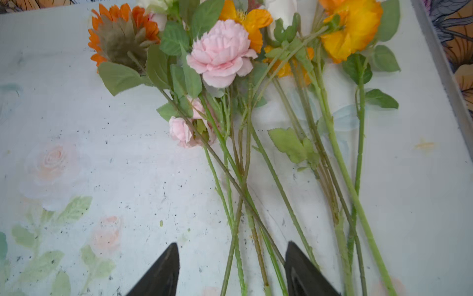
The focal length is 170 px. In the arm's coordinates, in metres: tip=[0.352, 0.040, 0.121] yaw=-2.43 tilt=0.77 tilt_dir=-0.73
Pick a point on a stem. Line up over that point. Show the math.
Stem: at (321, 93)
Going straight down, the gripper lands at: (241, 229)
Offset right in the image: about 0.112 m
Offset up in the image: about 0.159 m
Image right, in the arm's axes = (cos(yaw), sin(yaw)) = (cos(-2.43), sin(-2.43)) = (-0.757, -0.653)
Image up, in the arm's axes = (-sin(yaw), cos(yaw)) = (0.653, -0.757)
Move = offset right * image right + offset up * image up = 0.112 * (-0.757, -0.653) + 0.159 * (0.653, -0.757) = (0.019, -0.193) m
Goal = tip + move = (0.352, 0.040) + (0.019, -0.193) = (0.371, -0.153) m
Distance to move = sqrt(0.019^2 + (-0.193)^2) = 0.194 m
Lined up already (within 0.02 m)? 0.194 >= 0.02, so no
